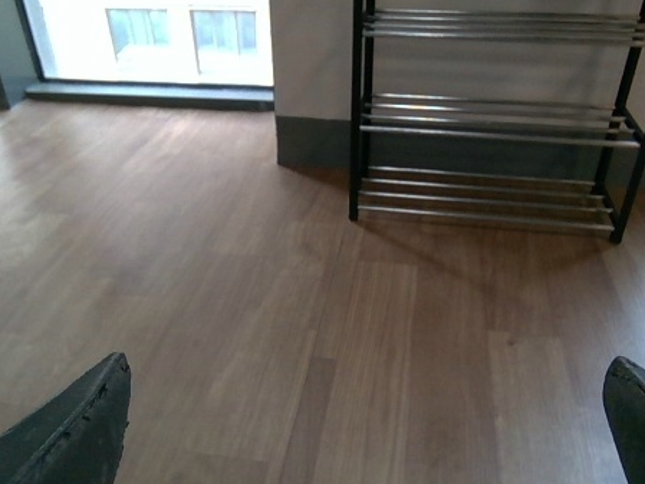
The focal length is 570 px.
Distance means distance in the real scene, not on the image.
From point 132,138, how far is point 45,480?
1.52 meters

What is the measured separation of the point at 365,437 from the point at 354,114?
59.9cm

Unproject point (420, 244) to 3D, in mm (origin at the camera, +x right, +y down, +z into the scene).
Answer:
(181, 6, 1065)

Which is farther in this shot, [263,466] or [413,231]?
[413,231]

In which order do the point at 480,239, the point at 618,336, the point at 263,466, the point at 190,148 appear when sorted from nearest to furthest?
the point at 263,466 < the point at 618,336 < the point at 480,239 < the point at 190,148

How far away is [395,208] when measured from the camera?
118.9cm

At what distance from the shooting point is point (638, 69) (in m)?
1.14

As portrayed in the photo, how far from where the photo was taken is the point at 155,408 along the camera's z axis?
73.5 centimetres

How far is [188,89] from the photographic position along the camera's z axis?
1.74 meters

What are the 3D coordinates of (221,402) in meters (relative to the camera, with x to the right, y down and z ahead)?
(-0.131, 0.209, 0.742)

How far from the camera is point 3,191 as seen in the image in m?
1.23

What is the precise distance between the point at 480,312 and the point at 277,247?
37.7 cm

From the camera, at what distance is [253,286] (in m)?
0.95

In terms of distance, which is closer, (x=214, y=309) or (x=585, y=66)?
(x=214, y=309)

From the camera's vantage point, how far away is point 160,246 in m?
1.05

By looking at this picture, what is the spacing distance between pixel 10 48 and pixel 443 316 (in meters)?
1.52

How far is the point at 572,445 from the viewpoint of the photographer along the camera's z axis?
68.4 cm

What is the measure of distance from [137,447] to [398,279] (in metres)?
0.49

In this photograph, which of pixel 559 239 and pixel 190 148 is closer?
pixel 559 239

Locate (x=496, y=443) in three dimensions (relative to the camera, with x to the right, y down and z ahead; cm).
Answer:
(21.0, 24.3, 68.9)

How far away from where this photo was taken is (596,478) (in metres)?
0.65

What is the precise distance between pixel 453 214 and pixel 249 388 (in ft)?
1.86

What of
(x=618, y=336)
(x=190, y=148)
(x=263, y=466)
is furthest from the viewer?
(x=190, y=148)
